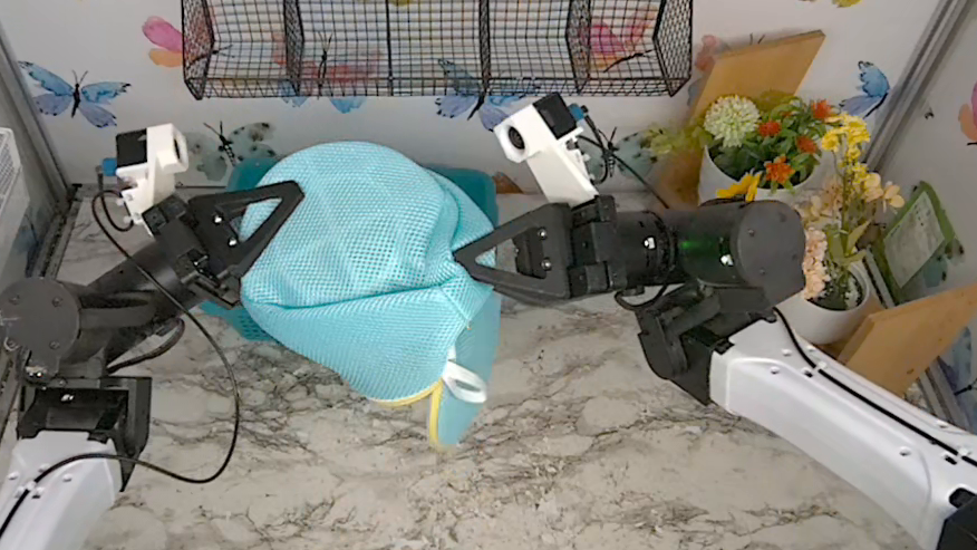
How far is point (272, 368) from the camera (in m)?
1.043
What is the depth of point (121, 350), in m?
0.611
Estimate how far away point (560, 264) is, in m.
0.566
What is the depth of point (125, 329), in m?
0.601
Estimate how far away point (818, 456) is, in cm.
54.7
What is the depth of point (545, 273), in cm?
56.4
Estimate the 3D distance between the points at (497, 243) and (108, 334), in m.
0.273
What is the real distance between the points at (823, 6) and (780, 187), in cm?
25.4
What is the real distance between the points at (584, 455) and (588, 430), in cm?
3.5
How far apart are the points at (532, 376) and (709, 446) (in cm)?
22.0
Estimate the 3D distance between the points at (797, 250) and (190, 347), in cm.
75.6
